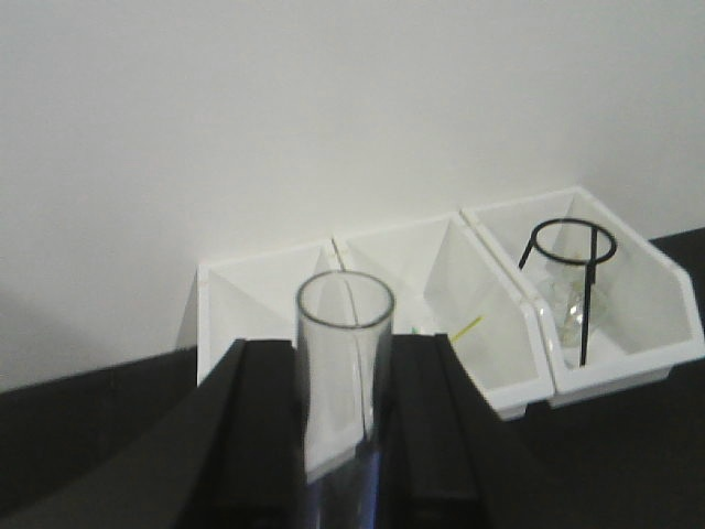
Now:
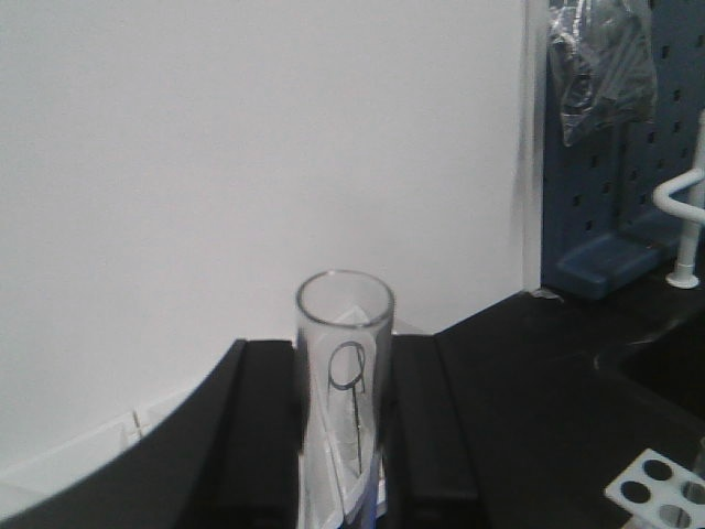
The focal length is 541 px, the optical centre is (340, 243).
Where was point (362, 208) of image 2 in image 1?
[604, 77]
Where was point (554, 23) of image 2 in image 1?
out of view
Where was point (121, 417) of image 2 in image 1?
[311, 248]
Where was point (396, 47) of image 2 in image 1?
out of view
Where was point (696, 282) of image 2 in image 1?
out of view
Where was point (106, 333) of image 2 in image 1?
[313, 160]
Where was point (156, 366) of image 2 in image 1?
[351, 206]
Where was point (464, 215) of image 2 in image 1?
out of view
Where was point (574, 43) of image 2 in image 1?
out of view
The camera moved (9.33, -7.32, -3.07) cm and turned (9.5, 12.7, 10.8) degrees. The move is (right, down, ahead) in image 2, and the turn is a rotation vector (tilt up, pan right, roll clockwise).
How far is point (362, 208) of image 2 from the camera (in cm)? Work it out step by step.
Match in image 1: (604, 77)
Lens distortion: small
With the camera's turn undone = (604, 77) rotated by (-9.5, -12.7, -10.8) degrees = (438, 149)
Parallax in x = 438 - 362 = 76 px
Pixels from centre = 438 - 340 = 98 px
Depth = (focal length * move right - pixels from centre * move ahead) / parallax = (541 * 9.33 - 98 * (-3.07)) / 76 = (5047.53 - (-300.86)) / 76 = 5348.39 / 76 = 70.4 cm
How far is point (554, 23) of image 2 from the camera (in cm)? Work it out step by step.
Match in image 1: out of view, so can't triangulate
Depth: about 73.4 cm
